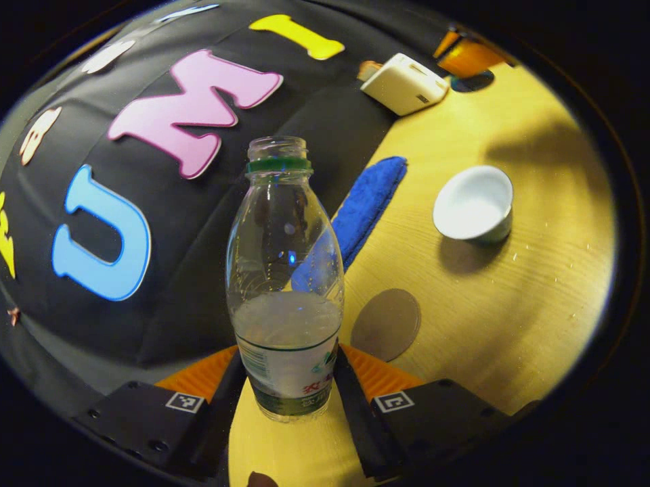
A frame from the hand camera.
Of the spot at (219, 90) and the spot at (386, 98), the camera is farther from the spot at (386, 98).
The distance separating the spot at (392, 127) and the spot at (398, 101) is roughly 10.4 cm.
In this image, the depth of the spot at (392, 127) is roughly 53.3 cm.
